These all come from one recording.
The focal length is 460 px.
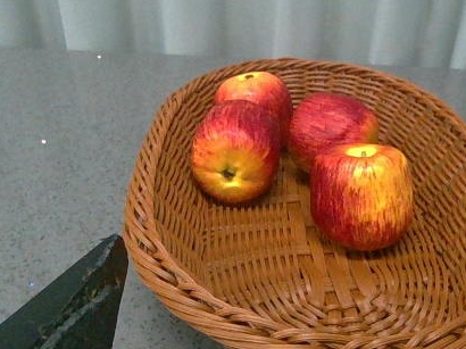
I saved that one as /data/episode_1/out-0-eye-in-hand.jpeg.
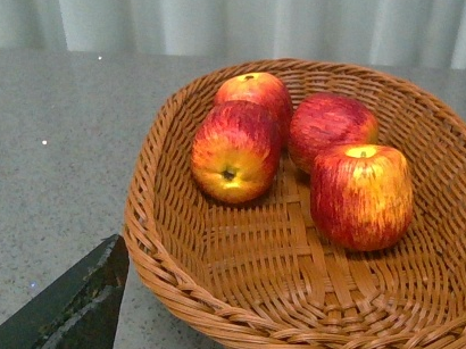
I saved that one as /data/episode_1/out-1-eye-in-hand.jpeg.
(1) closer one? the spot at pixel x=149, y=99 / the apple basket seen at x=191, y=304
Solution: Going with the apple basket seen at x=191, y=304.
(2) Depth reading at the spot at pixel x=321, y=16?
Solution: Estimated at 63.9 cm.
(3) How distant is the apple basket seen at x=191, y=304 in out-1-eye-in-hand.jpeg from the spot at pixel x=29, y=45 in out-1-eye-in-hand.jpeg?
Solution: My estimate is 66.4 cm.
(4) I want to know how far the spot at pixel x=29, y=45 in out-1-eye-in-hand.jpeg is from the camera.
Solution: Depth: 72.5 cm.
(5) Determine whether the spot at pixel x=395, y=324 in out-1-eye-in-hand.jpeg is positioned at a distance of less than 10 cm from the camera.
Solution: no
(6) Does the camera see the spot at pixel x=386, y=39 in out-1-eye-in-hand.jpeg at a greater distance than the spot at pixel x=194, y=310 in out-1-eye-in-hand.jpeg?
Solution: yes
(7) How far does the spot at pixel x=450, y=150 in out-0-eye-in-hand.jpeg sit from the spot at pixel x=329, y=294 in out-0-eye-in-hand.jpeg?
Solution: About 14.9 cm.
